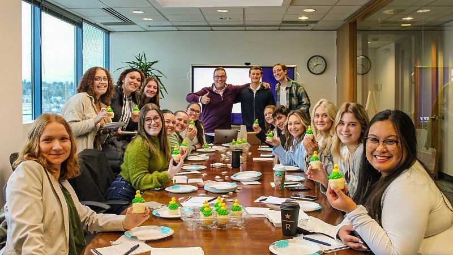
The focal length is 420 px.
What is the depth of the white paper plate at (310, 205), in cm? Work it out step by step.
Edges: (296, 200), (321, 207)
True size parallel to the image plane ≈ 14.7 cm
Size in pixels = √((321 - 296)² + (207 - 200)²) = 26 px
Distance from the camera = focal length × true size / size in pixels = 420 × 14.7 / 26 = 237.5 cm
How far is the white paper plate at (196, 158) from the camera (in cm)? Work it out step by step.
Edges: (187, 158), (208, 158)
True size parallel to the image plane ≈ 21.8 cm
Size in pixels = 208 - 187 = 21 px
Distance from the camera = focal length × true size / size in pixels = 420 × 21.8 / 21 = 436.0 cm
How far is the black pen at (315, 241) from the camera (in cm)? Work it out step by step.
Edges: (302, 237), (331, 245)
True size parallel to the image plane ≈ 12.7 cm
Size in pixels = √((331 - 302)² + (245 - 237)²) = 30 px
Distance from the camera = focal length × true size / size in pixels = 420 × 12.7 / 30 = 177.8 cm
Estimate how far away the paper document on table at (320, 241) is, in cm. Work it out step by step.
Edges: (292, 238), (348, 248)
True size parallel to the image plane ≈ 23.8 cm
Size in pixels = √((348 - 292)² + (248 - 238)²) = 57 px
Distance from the camera = focal length × true size / size in pixels = 420 × 23.8 / 57 = 175.4 cm
